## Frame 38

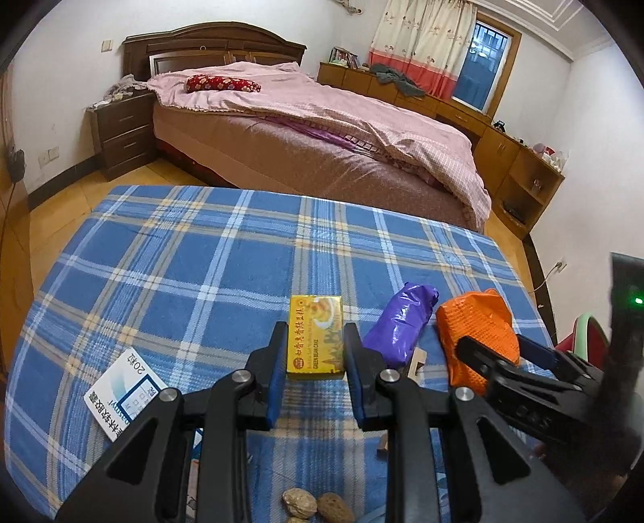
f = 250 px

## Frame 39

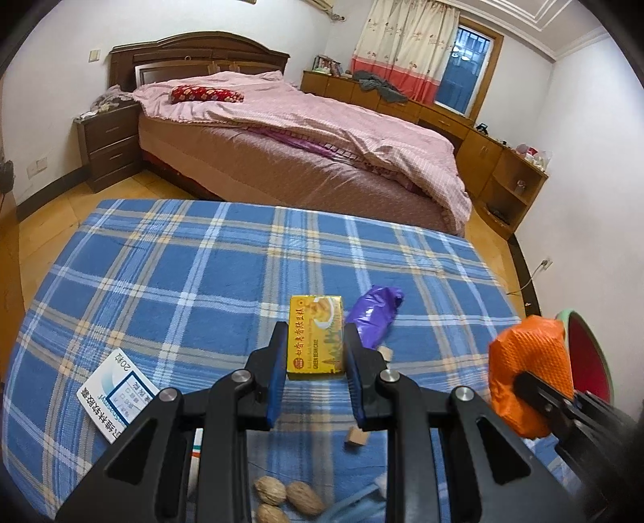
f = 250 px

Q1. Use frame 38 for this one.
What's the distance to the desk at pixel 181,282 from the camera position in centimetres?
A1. That's 16.5 cm.

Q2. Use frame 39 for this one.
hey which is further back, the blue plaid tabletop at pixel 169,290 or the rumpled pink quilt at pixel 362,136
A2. Probably the rumpled pink quilt.

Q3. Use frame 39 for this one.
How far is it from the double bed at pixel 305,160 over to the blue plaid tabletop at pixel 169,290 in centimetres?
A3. ~72.7 cm

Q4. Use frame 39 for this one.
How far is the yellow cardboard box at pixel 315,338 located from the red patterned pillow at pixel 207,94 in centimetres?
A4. Straight line: 147.8 cm.

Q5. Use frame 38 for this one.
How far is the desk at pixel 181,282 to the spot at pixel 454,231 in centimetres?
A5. It comes to 32.9 cm.

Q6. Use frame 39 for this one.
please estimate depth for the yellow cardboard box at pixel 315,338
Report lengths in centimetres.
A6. It's about 11.1 cm away.

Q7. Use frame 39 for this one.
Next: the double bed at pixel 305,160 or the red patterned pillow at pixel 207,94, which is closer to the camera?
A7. It's the double bed.

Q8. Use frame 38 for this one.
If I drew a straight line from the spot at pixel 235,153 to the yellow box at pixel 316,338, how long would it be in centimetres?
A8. About 104.5 cm.

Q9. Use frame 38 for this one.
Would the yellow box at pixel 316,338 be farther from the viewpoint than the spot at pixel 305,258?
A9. No

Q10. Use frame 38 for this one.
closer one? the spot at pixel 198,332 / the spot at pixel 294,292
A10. The spot at pixel 198,332.

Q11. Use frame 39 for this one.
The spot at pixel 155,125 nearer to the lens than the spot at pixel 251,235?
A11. No

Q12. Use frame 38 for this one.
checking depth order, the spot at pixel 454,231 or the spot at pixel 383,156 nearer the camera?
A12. The spot at pixel 454,231 is in front.

